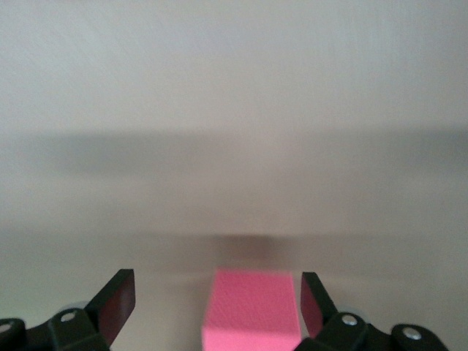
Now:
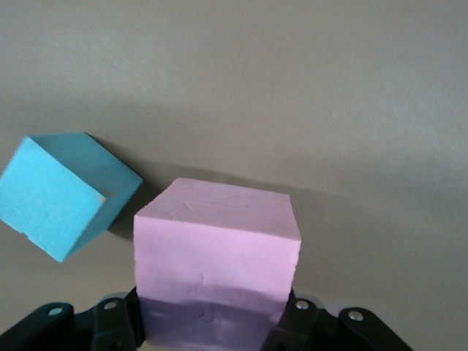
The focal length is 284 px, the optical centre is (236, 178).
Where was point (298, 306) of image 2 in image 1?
on the gripper
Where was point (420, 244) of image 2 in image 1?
out of view
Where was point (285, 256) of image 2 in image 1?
moved
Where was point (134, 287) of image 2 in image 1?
on the gripper
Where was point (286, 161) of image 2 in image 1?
out of view
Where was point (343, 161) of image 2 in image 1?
out of view
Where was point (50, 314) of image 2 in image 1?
on the gripper
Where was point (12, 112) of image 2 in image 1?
out of view
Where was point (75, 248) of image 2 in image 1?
out of view
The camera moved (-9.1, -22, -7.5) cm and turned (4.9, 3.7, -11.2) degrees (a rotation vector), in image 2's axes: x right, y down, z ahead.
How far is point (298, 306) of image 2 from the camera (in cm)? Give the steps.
Match in image 1: it moves with the camera, so can't triangulate
Estimated depth ≈ 11.3 cm
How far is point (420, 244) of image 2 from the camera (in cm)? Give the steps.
Match in image 1: out of view, so can't triangulate
Estimated depth ≈ 22.6 cm
